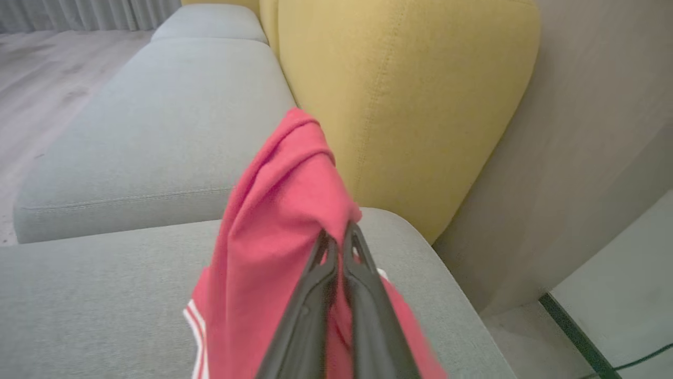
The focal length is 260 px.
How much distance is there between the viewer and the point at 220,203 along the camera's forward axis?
18.55 inches

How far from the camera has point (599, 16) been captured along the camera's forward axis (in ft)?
1.102

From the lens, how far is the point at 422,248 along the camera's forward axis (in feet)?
1.283

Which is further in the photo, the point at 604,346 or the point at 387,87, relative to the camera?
the point at 604,346

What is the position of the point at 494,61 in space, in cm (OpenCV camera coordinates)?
(23.1, -21.8, 37.3)

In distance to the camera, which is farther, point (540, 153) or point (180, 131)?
point (180, 131)

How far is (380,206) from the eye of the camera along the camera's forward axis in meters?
0.523

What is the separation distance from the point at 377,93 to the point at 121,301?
404 millimetres

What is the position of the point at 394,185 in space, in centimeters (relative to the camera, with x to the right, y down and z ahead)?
(10.8, -4.8, 48.8)

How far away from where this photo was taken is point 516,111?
474mm

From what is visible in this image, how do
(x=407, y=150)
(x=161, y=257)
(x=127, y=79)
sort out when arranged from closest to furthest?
(x=161, y=257) → (x=407, y=150) → (x=127, y=79)

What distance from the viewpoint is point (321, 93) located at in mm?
583

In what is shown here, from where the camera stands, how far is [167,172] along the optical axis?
1.488 feet

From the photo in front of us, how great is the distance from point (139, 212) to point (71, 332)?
253mm

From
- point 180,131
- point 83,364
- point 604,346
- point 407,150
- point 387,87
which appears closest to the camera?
point 83,364

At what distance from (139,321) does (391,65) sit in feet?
1.384

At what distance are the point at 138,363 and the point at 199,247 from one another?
13.6 cm

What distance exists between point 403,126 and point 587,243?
1.585 feet

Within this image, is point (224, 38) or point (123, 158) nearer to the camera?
point (123, 158)

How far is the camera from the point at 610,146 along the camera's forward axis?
364mm

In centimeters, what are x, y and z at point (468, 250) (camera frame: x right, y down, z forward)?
(33.3, 10.1, 65.6)

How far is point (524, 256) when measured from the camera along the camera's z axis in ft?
1.724

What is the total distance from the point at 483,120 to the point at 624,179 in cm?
22.4
